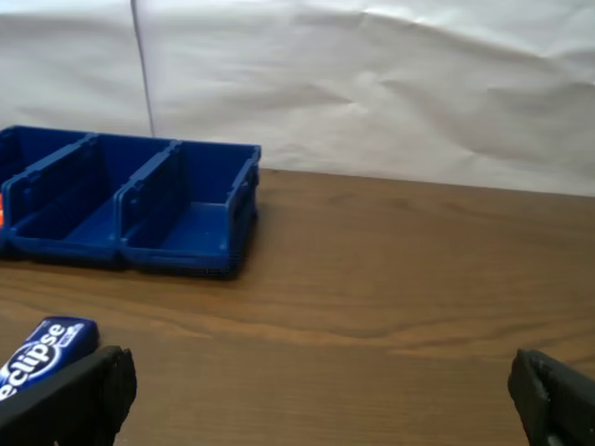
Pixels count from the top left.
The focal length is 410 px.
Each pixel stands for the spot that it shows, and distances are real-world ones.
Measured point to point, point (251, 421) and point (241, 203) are 0.20 metres apart.
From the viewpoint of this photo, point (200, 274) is 0.39 metres away.
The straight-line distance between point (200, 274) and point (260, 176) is 0.24 metres.
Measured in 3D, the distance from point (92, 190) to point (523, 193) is 0.58 metres.
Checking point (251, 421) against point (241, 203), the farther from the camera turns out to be point (241, 203).
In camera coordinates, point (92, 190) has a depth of 0.47 metres.
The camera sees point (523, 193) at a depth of 0.58 metres.
